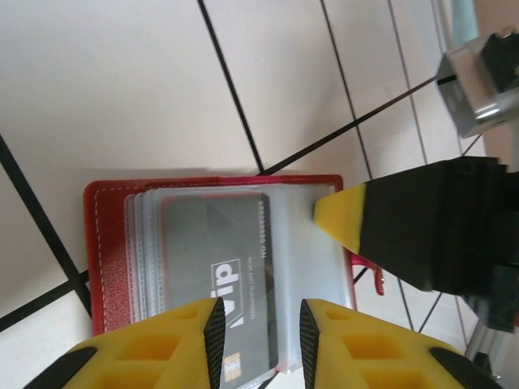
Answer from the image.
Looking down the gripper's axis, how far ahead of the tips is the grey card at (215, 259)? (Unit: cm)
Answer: 4cm
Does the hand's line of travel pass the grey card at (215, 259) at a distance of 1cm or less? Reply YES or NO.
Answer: NO
